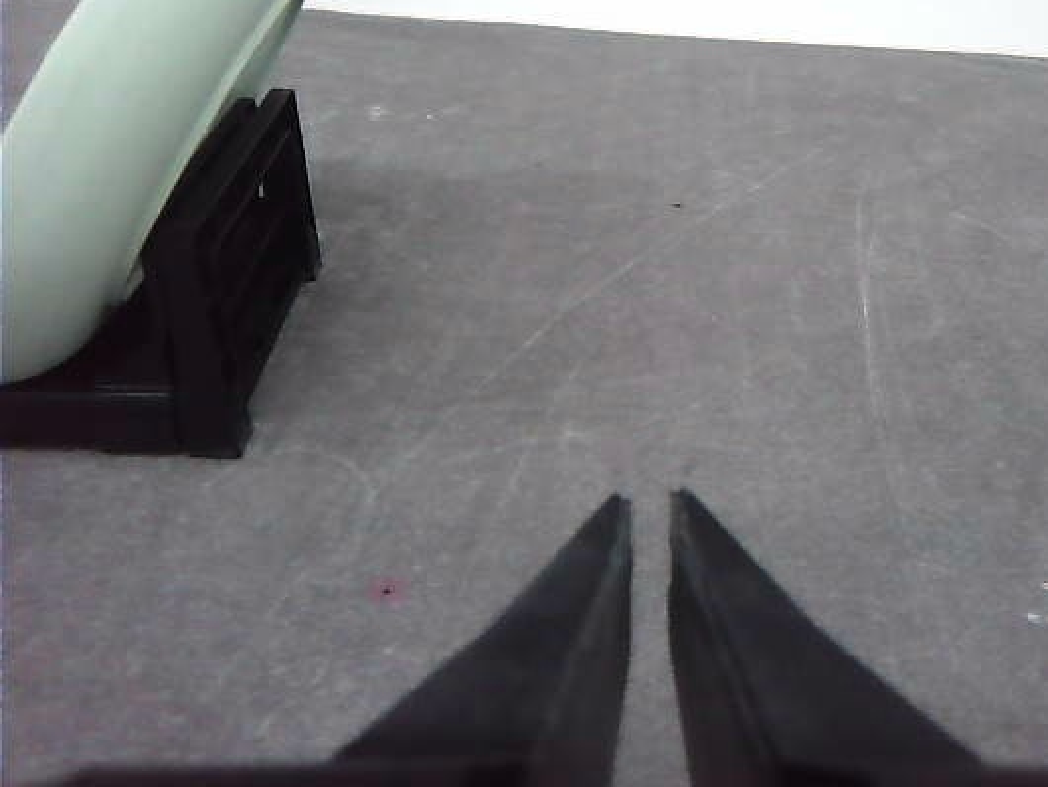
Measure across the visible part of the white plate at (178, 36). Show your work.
Real span ~ 4.1 cm
Opposite edges: (56, 43), (200, 138)
Apparent span = sqrt((200 - 56)**2 + (138 - 43)**2) = 173 px
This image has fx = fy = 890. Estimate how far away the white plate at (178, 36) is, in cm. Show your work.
Depth = focal length * real span / apparent span = 890 * 4.1 / 173 = 21.1 cm
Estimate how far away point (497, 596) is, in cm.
24.8
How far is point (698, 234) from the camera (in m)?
0.429
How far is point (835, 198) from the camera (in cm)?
47.6
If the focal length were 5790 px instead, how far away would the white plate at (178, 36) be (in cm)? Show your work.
Depth = focal length * real span / apparent span = 5790 * 4.1 / 173 = 137.2 cm
